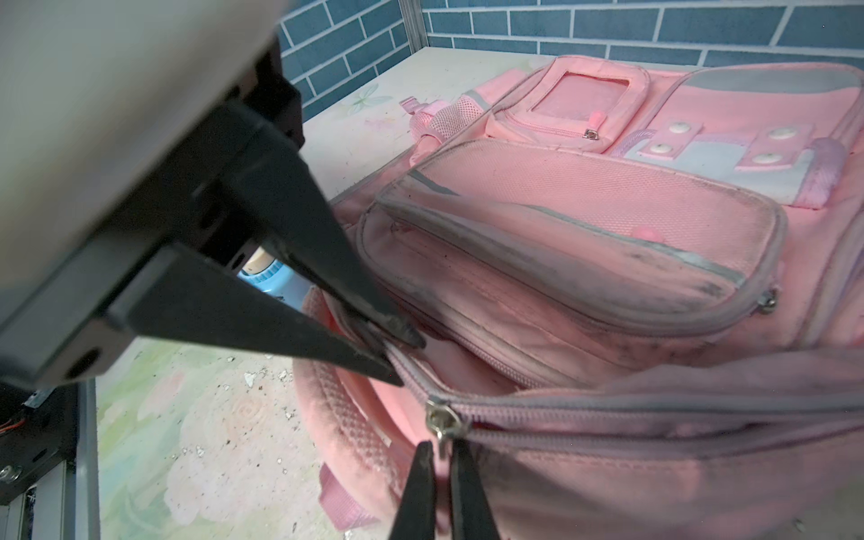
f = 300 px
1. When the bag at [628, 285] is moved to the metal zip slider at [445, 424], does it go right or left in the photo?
left
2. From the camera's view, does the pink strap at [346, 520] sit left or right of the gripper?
left
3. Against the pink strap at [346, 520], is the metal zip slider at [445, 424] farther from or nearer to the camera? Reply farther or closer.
closer
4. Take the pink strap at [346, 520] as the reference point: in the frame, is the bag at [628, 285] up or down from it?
up
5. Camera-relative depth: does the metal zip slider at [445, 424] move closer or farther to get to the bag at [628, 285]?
farther
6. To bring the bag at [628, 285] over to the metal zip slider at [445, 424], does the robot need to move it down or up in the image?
down
